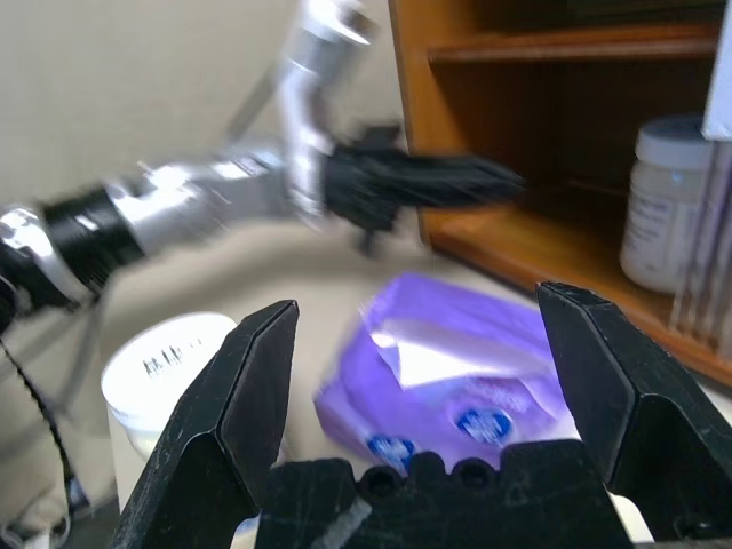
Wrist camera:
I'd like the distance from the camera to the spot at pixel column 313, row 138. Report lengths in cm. Roughly 27.3 centimetres.
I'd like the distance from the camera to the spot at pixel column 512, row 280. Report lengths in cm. Roughly 31.7 centimetres.
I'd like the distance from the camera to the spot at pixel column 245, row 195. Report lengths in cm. Roughly 28.8 centimetres.
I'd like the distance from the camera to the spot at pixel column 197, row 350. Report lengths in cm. Roughly 17.9 centimetres.
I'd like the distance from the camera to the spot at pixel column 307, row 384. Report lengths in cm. Roughly 26.9 centimetres.
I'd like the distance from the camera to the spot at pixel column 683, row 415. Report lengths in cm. Roughly 6.3 centimetres.
